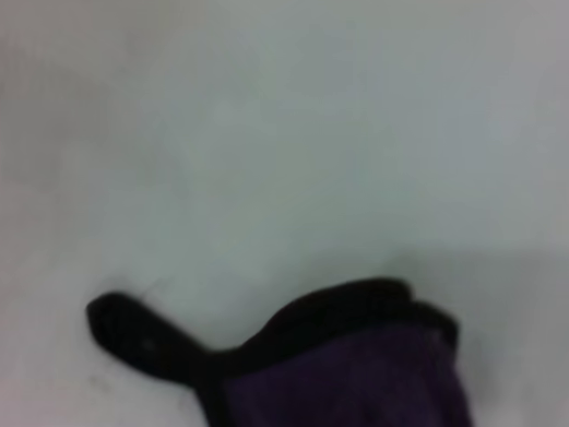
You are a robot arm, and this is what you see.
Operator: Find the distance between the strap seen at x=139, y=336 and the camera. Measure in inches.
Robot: 8.2 inches
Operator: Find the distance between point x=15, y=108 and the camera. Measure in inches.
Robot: 9.1 inches
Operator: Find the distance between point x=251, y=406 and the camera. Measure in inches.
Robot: 7.9 inches
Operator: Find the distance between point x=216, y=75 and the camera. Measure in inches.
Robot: 9.7 inches
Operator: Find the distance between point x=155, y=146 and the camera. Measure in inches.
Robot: 9.2 inches
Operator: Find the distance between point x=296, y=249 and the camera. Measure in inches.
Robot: 9.0 inches
